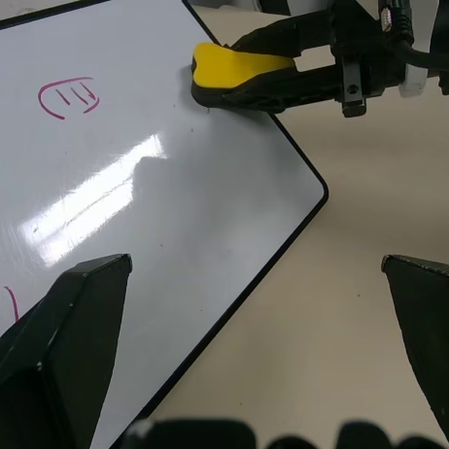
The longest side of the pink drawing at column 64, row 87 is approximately 0.03 m.
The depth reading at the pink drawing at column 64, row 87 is 0.21 m.
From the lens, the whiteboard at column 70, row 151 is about 0.20 m away.
